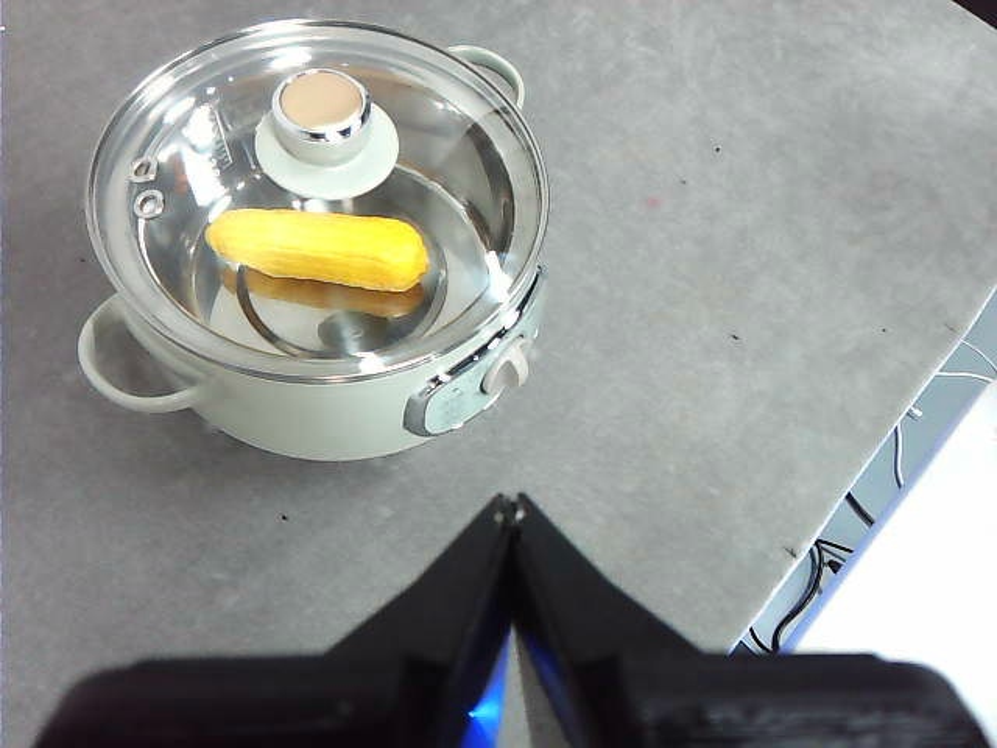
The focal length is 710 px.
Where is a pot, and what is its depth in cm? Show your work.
Location: (309, 370)
Opposite edges: (90, 227), (538, 252)
Size in the image = sqrt((538 - 90)**2 + (252 - 227)**2) = 449 px
Real size ~ 22.8 cm
Distance = focal length * real size / size in the image = 710 * 22.8 / 449 = 36.1 cm
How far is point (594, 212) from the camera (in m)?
0.576
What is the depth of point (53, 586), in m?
0.411
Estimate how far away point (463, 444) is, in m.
0.479
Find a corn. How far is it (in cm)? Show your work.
Location: (376, 253)
Opposite edges: (206, 232), (427, 259)
Size in the image = sqrt((427 - 206)**2 + (259 - 232)**2) = 223 px
Real size ~ 13.3 cm
Distance = focal length * real size / size in the image = 710 * 13.3 / 223 = 42.3 cm
